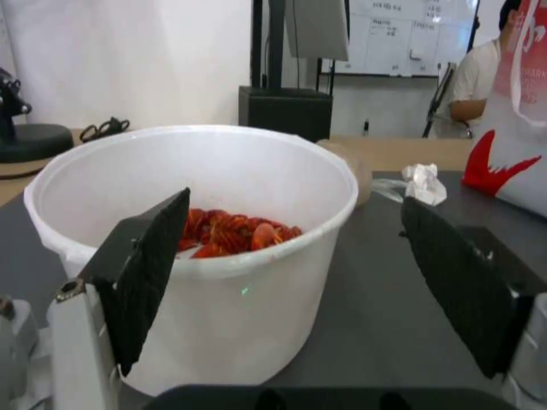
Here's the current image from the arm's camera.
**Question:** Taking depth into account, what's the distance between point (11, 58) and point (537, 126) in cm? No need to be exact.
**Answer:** 96 centimeters

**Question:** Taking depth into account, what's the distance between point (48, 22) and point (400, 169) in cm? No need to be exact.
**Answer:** 80 centimeters

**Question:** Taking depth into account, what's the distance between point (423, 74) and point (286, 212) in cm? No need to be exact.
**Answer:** 317 centimeters

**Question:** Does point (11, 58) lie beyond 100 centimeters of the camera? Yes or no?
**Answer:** no

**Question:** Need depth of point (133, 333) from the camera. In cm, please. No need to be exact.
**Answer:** 8 centimeters

